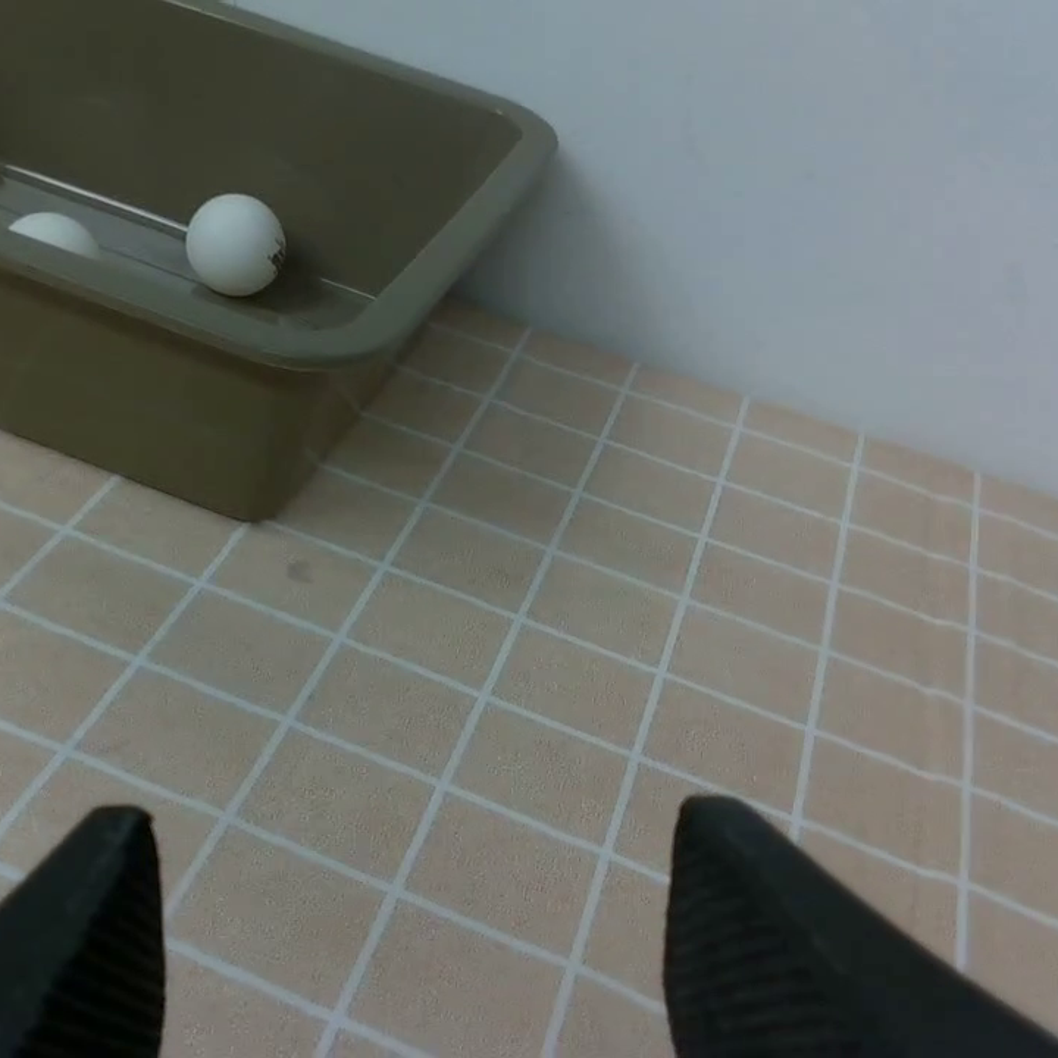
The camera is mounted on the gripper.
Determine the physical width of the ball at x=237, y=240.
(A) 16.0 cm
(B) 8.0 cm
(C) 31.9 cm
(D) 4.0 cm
D
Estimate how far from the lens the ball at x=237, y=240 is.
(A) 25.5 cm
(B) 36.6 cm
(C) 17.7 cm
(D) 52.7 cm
D
